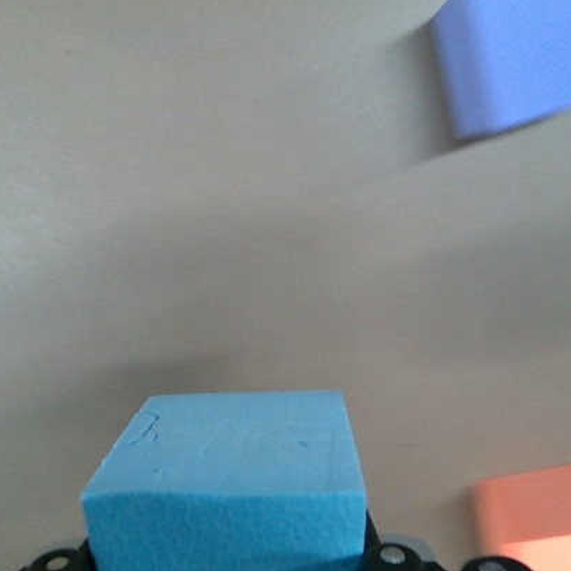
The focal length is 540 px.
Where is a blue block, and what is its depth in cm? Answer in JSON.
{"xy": [225, 506], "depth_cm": 11.3}
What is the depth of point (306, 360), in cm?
31.9
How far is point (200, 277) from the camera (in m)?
0.309
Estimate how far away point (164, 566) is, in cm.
11.7
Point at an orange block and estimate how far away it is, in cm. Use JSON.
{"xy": [557, 520], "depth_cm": 29.3}
